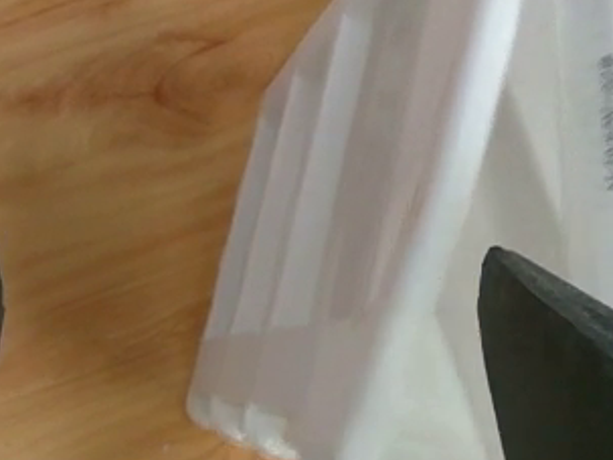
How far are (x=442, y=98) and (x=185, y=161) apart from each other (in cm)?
25.6

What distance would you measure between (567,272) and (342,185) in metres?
0.09

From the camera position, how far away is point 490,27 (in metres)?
0.17

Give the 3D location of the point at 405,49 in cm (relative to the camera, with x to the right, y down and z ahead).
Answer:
(2.7, -4.9, 23.8)

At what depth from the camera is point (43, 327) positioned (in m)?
0.39

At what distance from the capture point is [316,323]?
0.23 meters

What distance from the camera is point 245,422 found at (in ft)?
0.91

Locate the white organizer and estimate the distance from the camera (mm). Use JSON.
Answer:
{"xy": [425, 232], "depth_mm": 174}

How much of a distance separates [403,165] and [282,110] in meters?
0.20

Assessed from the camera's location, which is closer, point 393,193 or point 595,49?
point 595,49

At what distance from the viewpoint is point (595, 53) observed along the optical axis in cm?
17.2

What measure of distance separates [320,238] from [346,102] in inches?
1.92

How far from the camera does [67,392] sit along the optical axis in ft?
1.28

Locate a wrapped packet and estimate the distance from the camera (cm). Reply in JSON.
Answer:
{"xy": [607, 29], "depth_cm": 17.0}

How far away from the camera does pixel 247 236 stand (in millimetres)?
393

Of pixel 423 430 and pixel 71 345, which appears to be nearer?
pixel 423 430

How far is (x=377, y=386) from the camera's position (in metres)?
0.18

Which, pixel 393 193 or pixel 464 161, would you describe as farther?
pixel 393 193

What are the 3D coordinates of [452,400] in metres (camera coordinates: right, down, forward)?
(0.035, 0.041, 0.220)
